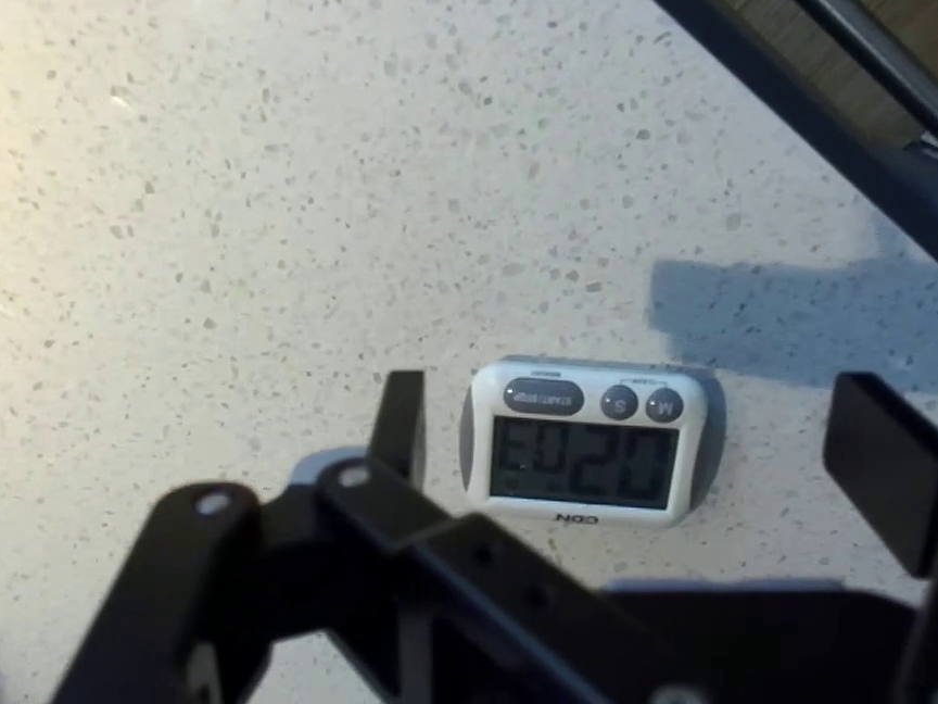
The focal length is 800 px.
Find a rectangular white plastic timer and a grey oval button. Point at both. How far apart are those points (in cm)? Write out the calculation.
Rectangular white plastic timer: at (585, 445), depth ≈ 27.6 cm
Grey oval button: at (543, 394), depth ≈ 27.1 cm
Difference across the image ≈ 2.4 cm
Depth difference = 27.6 - 27.1 = 0.5 cm
Straight-line distance = √(difference across the image² + depth difference²) = √(2.4² + 0.5²) = 2.5 cm
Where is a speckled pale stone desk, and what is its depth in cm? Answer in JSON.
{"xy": [230, 193], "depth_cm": 26.7}
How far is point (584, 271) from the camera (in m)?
0.268
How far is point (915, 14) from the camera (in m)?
1.091
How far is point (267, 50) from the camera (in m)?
0.248
